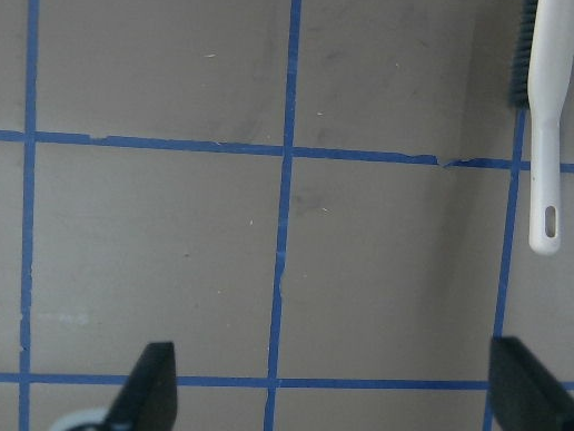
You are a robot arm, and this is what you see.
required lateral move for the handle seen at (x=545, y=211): Right.
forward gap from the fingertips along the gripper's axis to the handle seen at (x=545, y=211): 0.302 m.
